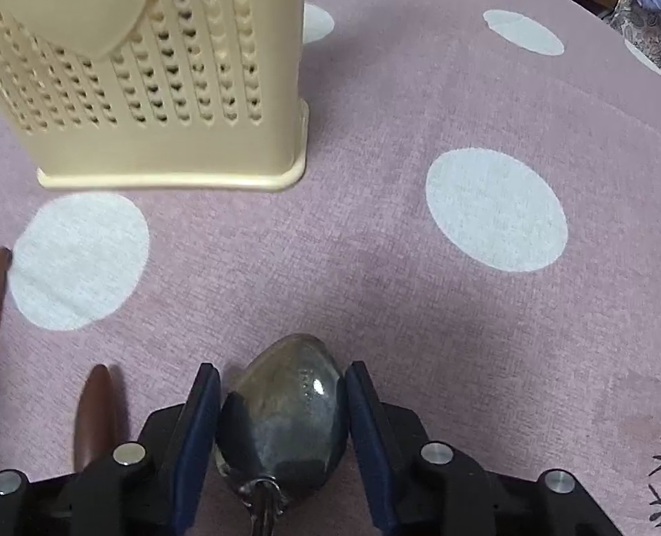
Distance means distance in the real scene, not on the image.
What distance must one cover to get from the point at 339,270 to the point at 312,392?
53mm

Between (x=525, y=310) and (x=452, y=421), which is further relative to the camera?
(x=525, y=310)

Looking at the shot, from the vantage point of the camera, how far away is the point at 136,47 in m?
0.111

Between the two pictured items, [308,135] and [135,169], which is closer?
[135,169]

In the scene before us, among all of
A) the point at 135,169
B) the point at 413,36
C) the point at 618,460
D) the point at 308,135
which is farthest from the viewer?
the point at 413,36

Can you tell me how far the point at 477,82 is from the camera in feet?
0.737

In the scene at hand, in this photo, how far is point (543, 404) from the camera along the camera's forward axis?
13.5 centimetres

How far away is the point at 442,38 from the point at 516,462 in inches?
10.02

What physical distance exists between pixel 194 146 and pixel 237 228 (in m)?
0.037

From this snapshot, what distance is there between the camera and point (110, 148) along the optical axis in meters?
0.154

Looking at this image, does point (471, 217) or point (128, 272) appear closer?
point (128, 272)

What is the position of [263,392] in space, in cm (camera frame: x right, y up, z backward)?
(-1.9, -3.6, -11.6)

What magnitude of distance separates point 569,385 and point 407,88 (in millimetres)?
169

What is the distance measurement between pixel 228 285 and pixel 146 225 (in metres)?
0.047

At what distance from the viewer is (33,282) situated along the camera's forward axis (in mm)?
146

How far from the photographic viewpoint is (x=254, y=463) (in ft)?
0.352

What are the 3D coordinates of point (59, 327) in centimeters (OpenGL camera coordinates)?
(-10.4, -2.4, -13.7)

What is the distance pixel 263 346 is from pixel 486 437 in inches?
3.29

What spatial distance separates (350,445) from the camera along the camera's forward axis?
12.5 cm

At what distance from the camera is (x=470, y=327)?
0.149 m

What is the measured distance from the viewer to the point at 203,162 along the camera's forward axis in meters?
0.163

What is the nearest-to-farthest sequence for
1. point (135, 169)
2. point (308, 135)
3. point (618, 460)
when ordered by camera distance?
point (618, 460) → point (135, 169) → point (308, 135)

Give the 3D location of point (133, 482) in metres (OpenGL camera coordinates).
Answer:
(-0.037, -0.042, -0.068)
